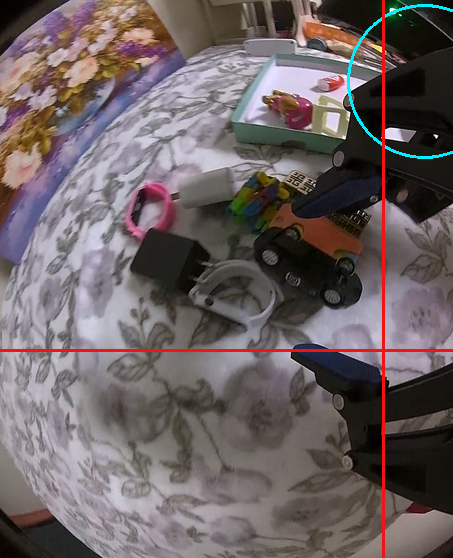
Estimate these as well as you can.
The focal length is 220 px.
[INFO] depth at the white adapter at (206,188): 6.3 in
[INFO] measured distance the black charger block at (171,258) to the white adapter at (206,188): 2.4 in
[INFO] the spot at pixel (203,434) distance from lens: 5.6 in
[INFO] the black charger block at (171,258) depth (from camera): 6.0 in
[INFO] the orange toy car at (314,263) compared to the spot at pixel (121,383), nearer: The orange toy car at (314,263)
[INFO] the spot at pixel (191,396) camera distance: 6.0 in
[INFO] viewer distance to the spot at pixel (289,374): 5.6 in
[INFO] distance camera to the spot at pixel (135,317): 7.2 in
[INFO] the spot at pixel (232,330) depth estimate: 6.3 in
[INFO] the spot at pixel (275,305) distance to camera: 6.2 in
